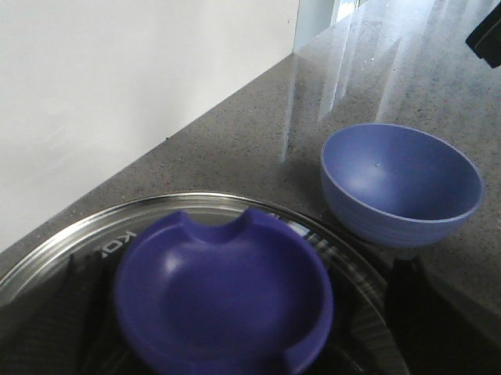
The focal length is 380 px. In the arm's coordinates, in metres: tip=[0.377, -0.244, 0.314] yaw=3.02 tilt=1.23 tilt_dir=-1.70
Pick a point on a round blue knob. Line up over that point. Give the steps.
Round blue knob: at (223, 297)
Spot straight below the gripper: (249, 284)
Error right in the picture ≈ -0.007 m
Error up in the picture ≈ -0.005 m
Picture right, in the arm's axes = (cos(yaw), sin(yaw)) = (cos(3.02), sin(3.02)) = (-0.993, 0.121)
Picture up, in the arm's axes = (-sin(yaw), cos(yaw)) = (-0.121, -0.993)
Move = error right * picture right + error up * picture up = -0.007 * (-0.993, 0.121) + (-0.005) * (-0.121, -0.993) = (0.008, 0.004) m
Target = tip + move = (0.377, -0.244) + (0.008, 0.004) = (0.385, -0.240) m
Length of the move = sqrt(0.008^2 + 0.004^2) = 0.009 m
Already lined up (within 0.02 m)? 0.009 < 0.02, so yes
